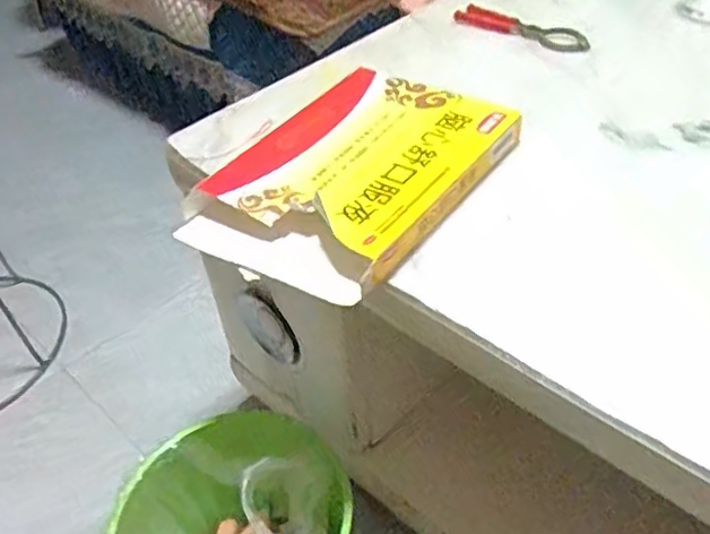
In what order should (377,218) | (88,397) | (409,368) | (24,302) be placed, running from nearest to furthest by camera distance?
1. (377,218)
2. (409,368)
3. (88,397)
4. (24,302)

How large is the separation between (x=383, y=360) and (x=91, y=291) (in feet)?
3.14

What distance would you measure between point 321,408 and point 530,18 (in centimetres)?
52.6

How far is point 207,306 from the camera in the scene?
105.7 centimetres

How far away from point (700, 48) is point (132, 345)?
2.833 feet

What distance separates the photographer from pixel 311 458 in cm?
62.6

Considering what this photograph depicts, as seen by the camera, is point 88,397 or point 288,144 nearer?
point 288,144

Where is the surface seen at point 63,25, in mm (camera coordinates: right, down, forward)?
(-723, -600, 1674)

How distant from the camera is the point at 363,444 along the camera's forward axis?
762mm

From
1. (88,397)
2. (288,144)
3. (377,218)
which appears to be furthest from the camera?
(88,397)

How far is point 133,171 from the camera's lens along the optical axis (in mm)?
1466

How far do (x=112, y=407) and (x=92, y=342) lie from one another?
0.13 metres

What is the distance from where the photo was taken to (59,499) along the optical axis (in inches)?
36.15

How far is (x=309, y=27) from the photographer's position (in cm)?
105.8

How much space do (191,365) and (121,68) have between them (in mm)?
752

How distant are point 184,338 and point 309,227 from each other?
57.8cm

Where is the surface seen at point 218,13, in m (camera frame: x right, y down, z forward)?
(-0.238, -0.444, 1.179)

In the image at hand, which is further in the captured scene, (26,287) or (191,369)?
(26,287)

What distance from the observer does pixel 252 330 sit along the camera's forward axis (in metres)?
0.76

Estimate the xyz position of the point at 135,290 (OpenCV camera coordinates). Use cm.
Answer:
(-48.4, 5.1, 148.4)

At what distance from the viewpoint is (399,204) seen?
0.52m

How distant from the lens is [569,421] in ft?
1.44

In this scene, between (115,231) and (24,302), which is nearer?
(24,302)
